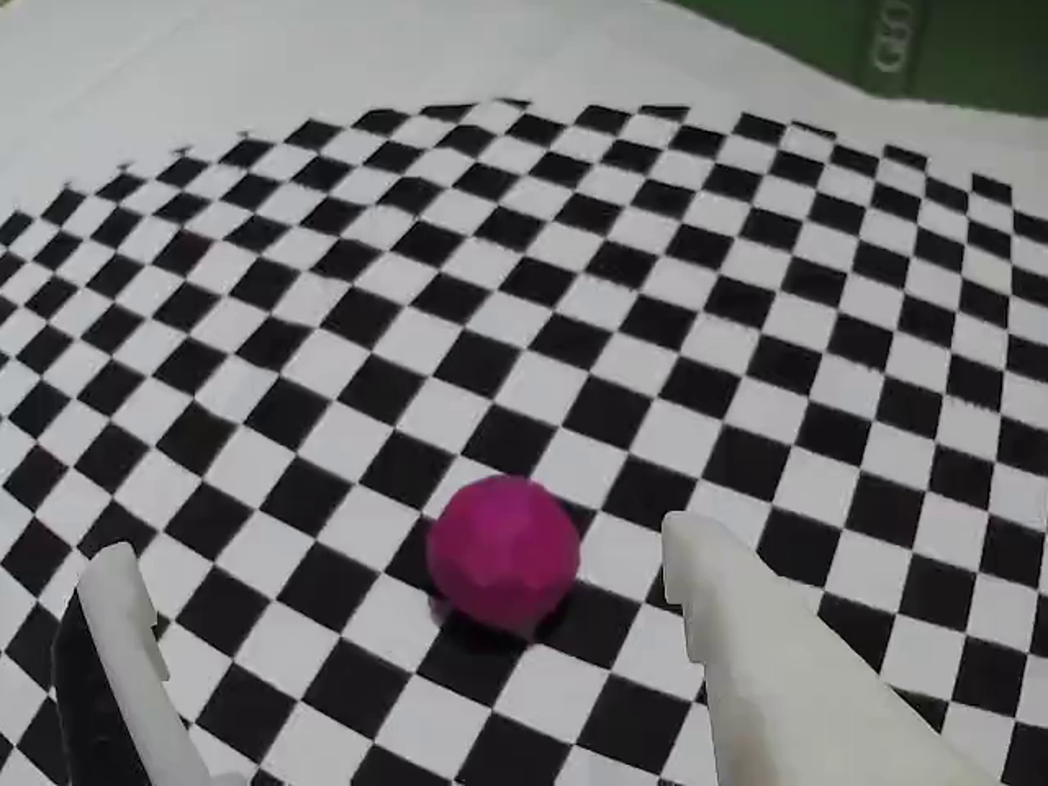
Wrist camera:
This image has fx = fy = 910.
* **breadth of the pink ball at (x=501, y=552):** 3.2 cm.
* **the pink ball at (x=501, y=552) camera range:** 18.2 cm.
